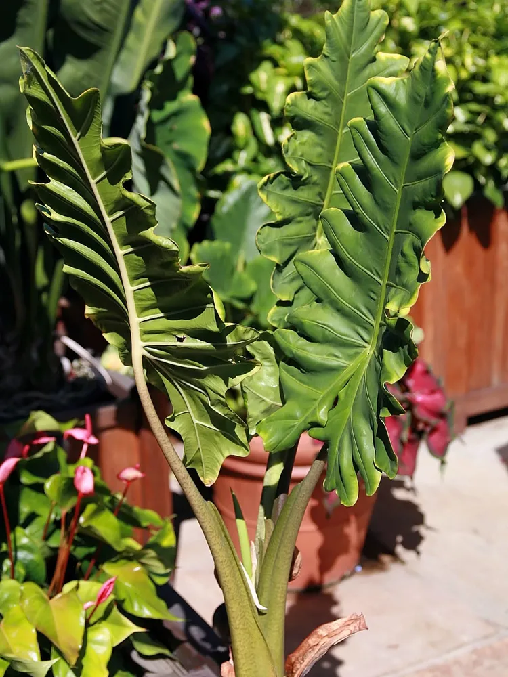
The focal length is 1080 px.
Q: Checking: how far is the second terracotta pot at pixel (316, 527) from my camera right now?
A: 2.10 metres
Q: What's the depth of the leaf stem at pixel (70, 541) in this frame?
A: 1.65 metres
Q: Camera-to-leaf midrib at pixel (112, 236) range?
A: 1.31 metres
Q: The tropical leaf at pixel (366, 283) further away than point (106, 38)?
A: no
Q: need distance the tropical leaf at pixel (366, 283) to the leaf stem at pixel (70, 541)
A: 0.64 metres
